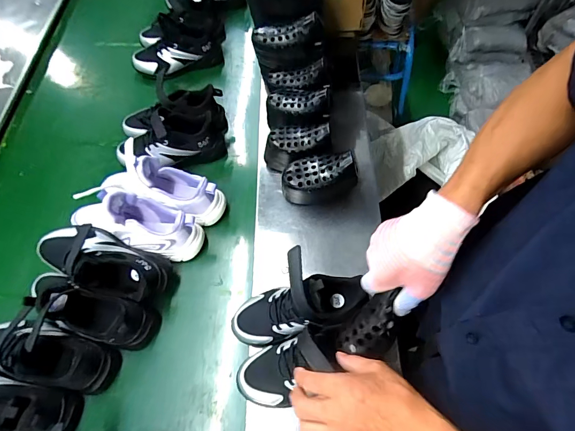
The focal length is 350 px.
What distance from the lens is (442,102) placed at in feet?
5.845

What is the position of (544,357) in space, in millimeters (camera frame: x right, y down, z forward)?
(192, 106, 249)

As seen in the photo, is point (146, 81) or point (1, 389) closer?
point (1, 389)

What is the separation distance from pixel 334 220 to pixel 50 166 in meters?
0.618

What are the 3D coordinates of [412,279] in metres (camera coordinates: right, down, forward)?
(0.134, 0.068, 0.366)

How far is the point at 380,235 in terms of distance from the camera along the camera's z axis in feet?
1.311

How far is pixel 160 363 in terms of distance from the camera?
0.582 metres

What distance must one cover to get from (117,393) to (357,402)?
40.4 cm

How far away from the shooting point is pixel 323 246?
0.630 m

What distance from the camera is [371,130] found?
1.157 m

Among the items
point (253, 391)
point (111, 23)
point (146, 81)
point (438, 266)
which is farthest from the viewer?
point (111, 23)

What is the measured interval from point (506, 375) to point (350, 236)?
370 millimetres

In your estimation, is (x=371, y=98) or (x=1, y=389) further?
(x=371, y=98)

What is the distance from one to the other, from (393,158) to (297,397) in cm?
88.3

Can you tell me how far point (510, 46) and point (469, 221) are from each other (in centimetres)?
171.5

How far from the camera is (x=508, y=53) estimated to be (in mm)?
1570

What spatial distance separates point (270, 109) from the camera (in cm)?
68.9

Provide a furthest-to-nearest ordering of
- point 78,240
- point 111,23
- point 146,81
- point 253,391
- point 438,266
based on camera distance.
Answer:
point 111,23, point 146,81, point 78,240, point 253,391, point 438,266

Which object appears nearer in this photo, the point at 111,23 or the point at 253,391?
the point at 253,391

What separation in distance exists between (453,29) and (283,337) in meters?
1.929

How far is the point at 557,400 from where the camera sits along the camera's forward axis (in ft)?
0.803

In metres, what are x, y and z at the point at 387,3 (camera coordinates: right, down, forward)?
(0.303, -0.636, 1.035)

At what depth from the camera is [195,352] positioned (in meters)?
0.590
